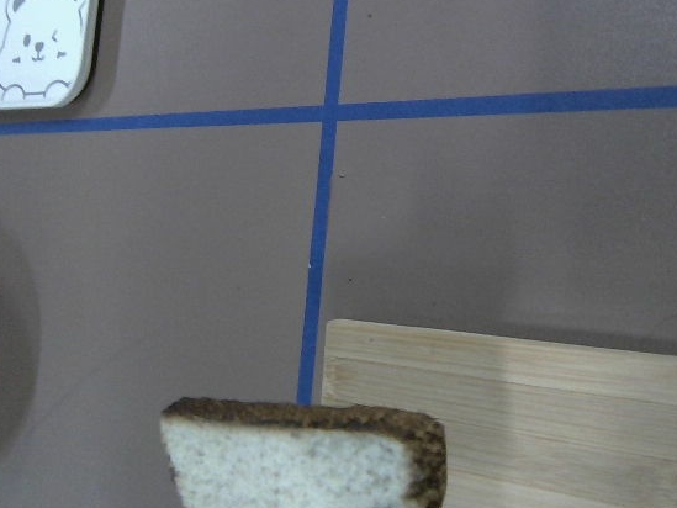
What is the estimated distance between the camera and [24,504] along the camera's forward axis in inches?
17.76

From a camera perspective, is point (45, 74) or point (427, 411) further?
point (45, 74)

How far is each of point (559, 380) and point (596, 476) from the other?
43 millimetres

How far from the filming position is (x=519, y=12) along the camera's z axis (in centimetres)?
29.5

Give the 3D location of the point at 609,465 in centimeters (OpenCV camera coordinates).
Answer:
(11.8, 9.2, 24.7)

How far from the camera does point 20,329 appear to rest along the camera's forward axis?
1.532 feet

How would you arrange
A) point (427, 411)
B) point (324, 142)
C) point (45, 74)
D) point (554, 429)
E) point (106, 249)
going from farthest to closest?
point (45, 74) > point (106, 249) > point (324, 142) > point (427, 411) > point (554, 429)

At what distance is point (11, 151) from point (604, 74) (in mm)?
459

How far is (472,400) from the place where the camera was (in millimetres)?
278

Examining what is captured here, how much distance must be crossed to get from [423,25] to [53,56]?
1.039 feet

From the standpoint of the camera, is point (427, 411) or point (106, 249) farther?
point (106, 249)

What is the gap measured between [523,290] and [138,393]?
27.1 cm

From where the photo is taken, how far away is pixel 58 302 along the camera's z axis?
0.448 m

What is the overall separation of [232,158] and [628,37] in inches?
9.49

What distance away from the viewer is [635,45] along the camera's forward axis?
0.879 feet

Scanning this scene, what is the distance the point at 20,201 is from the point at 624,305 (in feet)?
1.492

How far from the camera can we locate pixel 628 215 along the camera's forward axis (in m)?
0.266

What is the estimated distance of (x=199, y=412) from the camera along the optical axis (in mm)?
160

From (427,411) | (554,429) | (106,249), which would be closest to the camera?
(554,429)

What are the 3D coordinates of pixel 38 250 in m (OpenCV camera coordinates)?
(-0.238, -0.003, 0.463)

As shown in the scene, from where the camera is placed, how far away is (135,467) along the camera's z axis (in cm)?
40.1

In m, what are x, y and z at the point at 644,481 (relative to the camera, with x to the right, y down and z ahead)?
(0.131, 0.097, 0.241)

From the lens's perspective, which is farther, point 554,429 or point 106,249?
point 106,249
